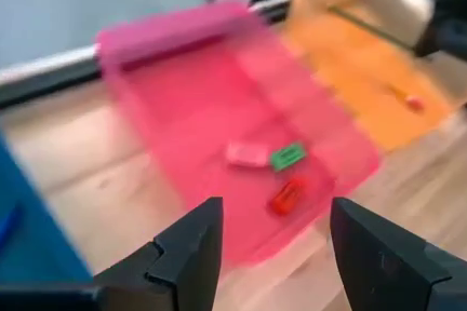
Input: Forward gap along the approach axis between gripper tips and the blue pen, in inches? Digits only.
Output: 5.7
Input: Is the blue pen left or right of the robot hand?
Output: left
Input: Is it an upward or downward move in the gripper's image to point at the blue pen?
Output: down
